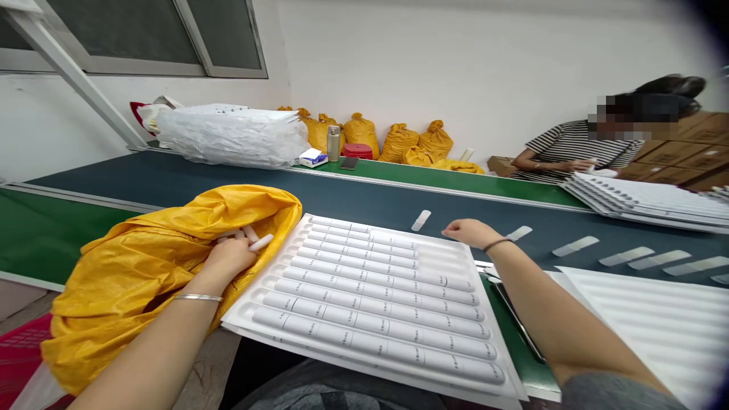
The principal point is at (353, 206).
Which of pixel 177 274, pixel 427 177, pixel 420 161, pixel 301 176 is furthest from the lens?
pixel 420 161

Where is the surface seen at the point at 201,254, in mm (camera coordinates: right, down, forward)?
(-314, 132, 370)

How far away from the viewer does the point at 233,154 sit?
2.291ft

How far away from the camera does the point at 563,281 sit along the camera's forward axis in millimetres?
401

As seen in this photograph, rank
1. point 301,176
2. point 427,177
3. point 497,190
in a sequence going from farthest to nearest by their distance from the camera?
1. point 497,190
2. point 427,177
3. point 301,176

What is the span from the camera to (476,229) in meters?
0.348

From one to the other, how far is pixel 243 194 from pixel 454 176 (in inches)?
41.43

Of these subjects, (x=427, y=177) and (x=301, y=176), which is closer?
(x=301, y=176)

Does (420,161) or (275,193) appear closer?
(275,193)

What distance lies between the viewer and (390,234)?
44.9 cm

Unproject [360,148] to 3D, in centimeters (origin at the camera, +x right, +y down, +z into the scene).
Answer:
(7.4, -73.0, 170.7)

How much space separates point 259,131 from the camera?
0.648 m

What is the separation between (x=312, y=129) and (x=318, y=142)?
0.650 ft

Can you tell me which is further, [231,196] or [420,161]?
[420,161]

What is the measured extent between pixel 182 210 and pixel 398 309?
0.461 metres

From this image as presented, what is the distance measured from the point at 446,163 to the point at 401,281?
1.310 metres

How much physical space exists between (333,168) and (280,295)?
746 mm

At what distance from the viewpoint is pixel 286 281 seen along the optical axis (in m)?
0.326

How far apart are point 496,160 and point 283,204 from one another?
113.26 inches

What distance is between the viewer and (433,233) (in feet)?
1.828

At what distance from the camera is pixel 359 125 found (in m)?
2.055

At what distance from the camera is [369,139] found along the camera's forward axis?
2075 millimetres

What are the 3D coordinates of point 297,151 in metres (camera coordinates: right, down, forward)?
(-0.261, -0.342, 0.845)
